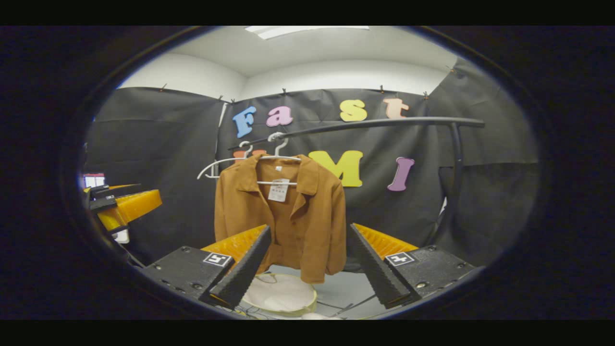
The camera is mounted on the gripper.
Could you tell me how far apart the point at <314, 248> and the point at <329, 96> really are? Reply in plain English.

About 1.070 m, straight-line.

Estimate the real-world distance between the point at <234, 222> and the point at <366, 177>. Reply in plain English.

I'd say 0.789 m.

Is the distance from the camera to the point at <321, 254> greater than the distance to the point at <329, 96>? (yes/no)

No.

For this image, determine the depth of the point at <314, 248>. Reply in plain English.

Maybe 0.421 m.

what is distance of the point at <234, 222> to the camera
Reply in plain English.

It's 0.396 m away.

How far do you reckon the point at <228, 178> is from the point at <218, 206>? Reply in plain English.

I'd say 0.114 m.

